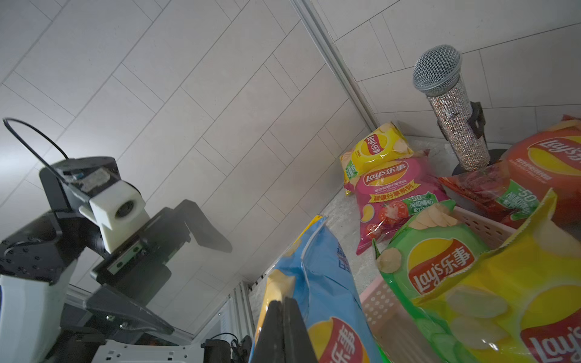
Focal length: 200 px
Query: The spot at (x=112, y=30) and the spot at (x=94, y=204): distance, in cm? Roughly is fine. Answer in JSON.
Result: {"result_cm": 55}
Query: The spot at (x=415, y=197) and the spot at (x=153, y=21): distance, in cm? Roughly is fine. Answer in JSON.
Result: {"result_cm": 72}
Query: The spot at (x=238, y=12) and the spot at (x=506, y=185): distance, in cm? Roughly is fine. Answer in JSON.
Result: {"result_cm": 68}
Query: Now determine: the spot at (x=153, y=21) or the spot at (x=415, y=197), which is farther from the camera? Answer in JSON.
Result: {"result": "spot at (x=153, y=21)"}
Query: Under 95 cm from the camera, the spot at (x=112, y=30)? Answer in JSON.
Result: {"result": true}
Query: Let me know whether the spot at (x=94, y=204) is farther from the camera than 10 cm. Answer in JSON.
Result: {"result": true}
